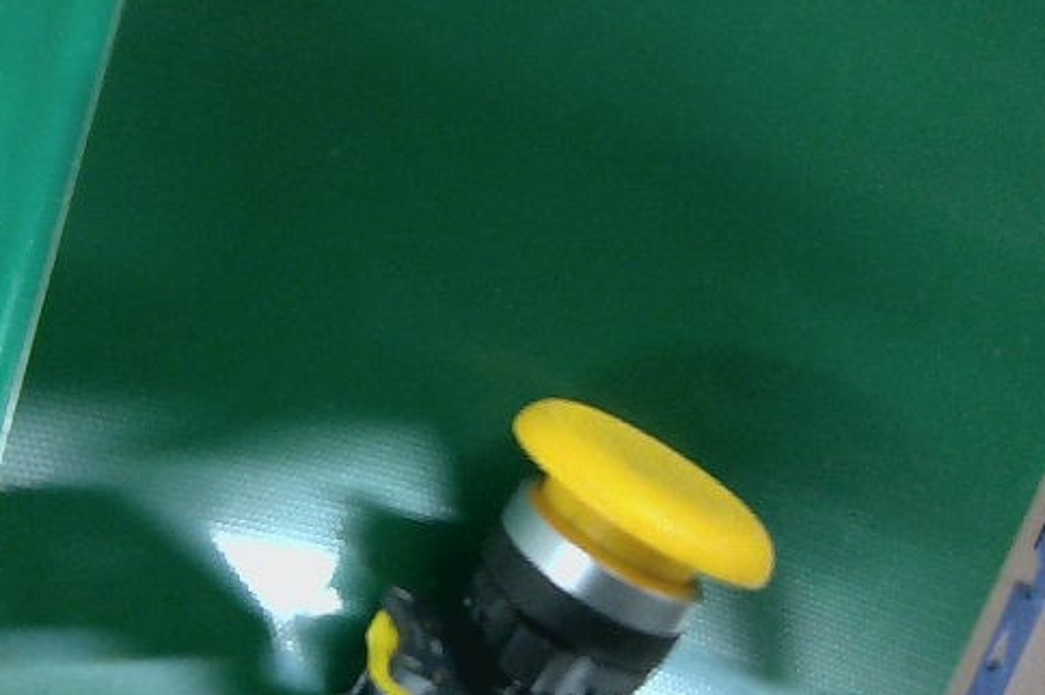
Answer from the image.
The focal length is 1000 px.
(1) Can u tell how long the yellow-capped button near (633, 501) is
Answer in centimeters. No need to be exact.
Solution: 4 centimeters
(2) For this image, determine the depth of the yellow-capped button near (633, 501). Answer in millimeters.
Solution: 127 millimeters
